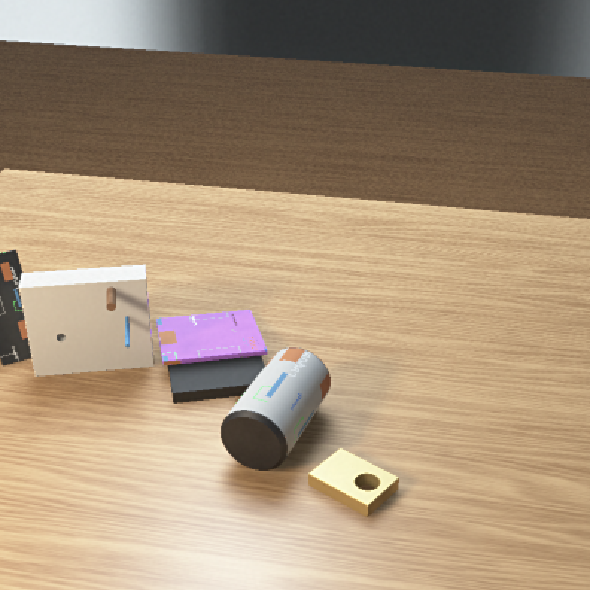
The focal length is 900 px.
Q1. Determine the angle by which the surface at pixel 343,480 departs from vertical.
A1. 89 degrees

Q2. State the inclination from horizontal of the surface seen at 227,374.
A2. 0 degrees

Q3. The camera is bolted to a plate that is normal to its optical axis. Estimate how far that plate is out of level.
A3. 61 degrees

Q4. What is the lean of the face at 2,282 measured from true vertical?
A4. 31 degrees

